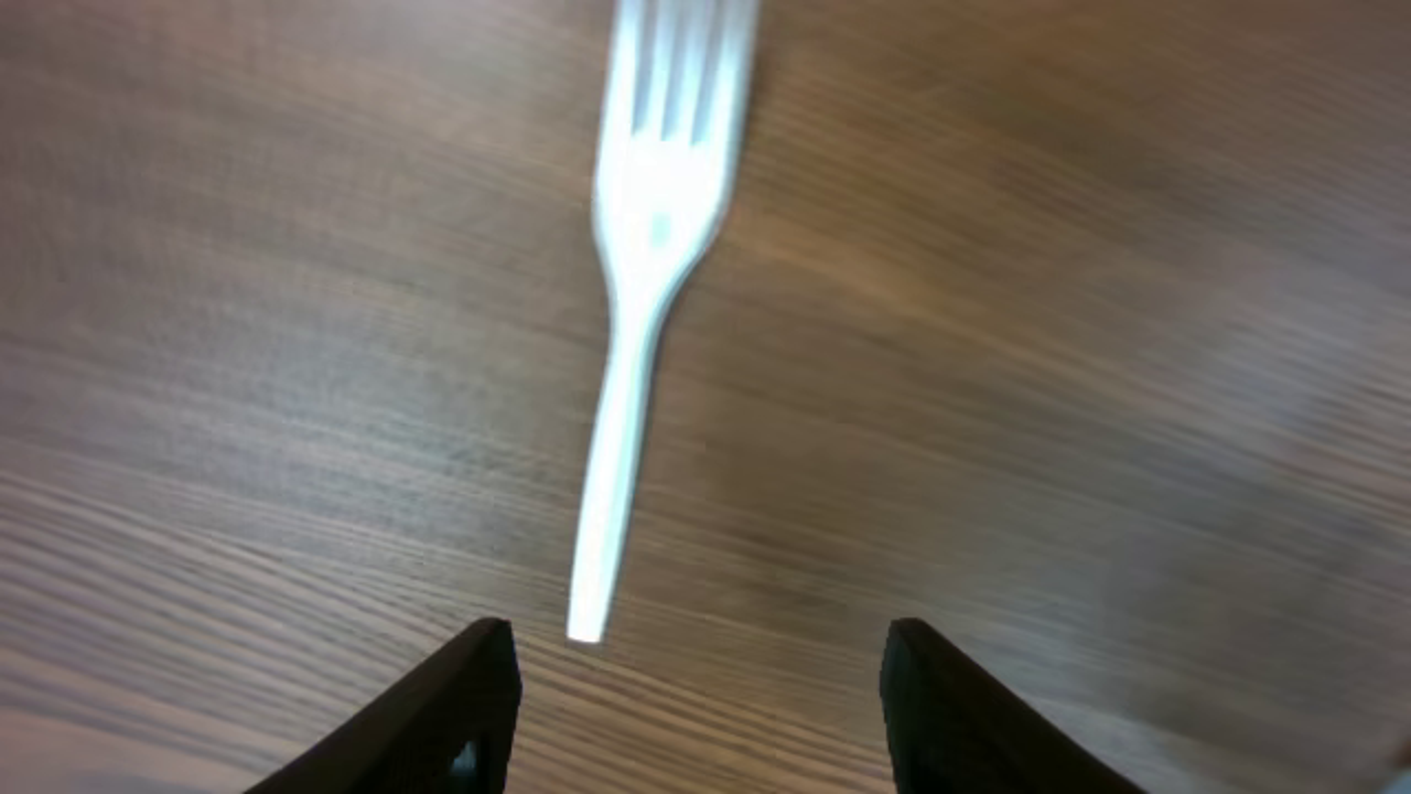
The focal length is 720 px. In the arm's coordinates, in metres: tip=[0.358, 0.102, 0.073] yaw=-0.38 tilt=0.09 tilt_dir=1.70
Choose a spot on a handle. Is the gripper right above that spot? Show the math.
Handle: at (614, 451)
Spot straight below the gripper: (718, 405)
Offset right in the picture ≈ -0.025 m
Offset up in the picture ≈ -0.012 m
Picture right, in the arm's axes = (cos(yaw), sin(yaw)) = (cos(-0.38), sin(-0.38)) = (0.929, -0.371)
Picture up, in the arm's axes = (-sin(yaw), cos(yaw)) = (0.371, 0.929)
Move = offset right * picture right + offset up * picture up = -0.025 * (0.929, -0.371) + (-0.012) * (0.371, 0.929) = (-0.028, -0.002) m
New position = tip + move = (0.358, 0.102) + (-0.028, -0.002) = (0.330, 0.100) m
Length of the move = sqrt((-0.028)^2 + (-0.002)^2) = 0.028 m
Lined up (within 0.02 m)? 0.028 >= 0.02, so no
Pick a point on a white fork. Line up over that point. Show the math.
White fork: at (684, 40)
Spot straight below the gripper: (718, 405)
Offset right in the picture ≈ -0.007 m
Offset up in the picture ≈ 0.080 m
Picture right, in the arm's axes = (cos(yaw), sin(yaw)) = (cos(-0.38), sin(-0.38)) = (0.929, -0.371)
Picture up, in the arm's axes = (-sin(yaw), cos(yaw)) = (0.371, 0.929)
Move = offset right * picture right + offset up * picture up = -0.007 * (0.929, -0.371) + 0.080 * (0.371, 0.929) = (0.023, 0.077) m
New position = tip + move = (0.358, 0.102) + (0.023, 0.077) = (0.381, 0.179) m
Length of the move = sqrt(0.023^2 + 0.077^2) = 0.080 m
Lined up already (within 0.02 m)? 0.080 >= 0.02, so no
